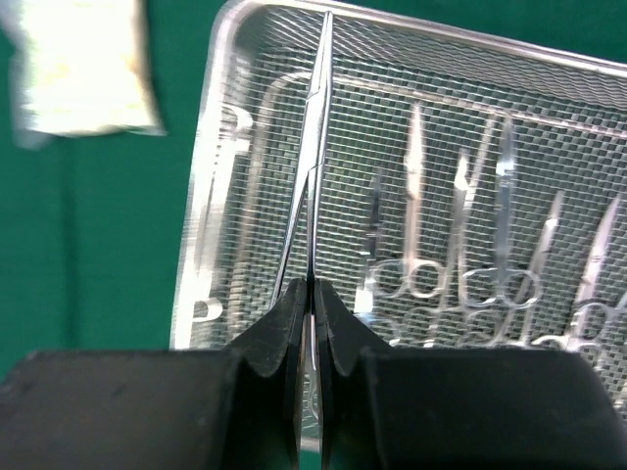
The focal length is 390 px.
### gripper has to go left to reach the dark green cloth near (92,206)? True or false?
True

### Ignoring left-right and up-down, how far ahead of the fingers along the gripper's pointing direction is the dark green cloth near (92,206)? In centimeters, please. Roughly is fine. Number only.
11

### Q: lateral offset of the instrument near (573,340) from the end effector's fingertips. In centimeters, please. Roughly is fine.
20 to the right

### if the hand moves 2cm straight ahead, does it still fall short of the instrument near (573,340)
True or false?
True

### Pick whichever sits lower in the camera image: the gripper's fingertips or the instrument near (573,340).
The instrument near (573,340)

